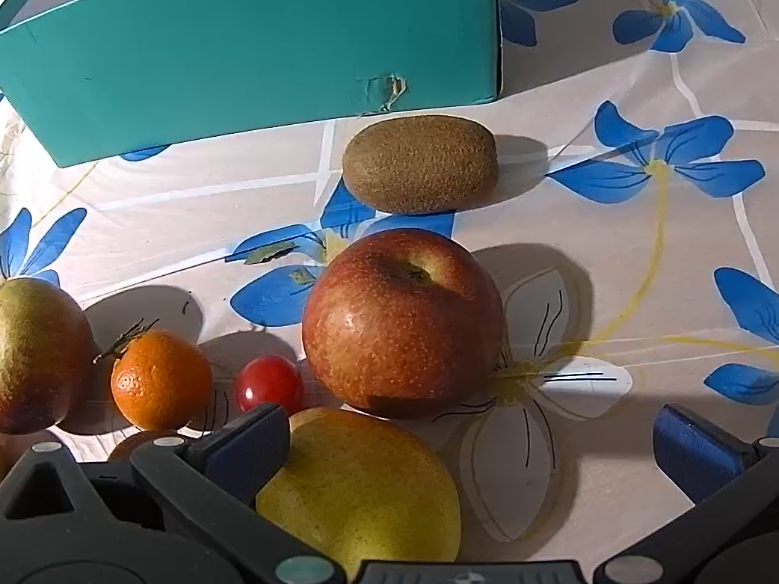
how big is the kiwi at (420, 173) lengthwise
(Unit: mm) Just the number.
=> 66
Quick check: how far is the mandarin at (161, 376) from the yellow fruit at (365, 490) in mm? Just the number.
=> 92
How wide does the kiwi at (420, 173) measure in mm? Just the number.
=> 42
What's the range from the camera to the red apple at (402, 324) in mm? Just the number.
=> 164
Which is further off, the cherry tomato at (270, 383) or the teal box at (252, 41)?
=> teal box
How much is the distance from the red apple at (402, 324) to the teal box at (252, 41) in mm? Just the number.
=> 161
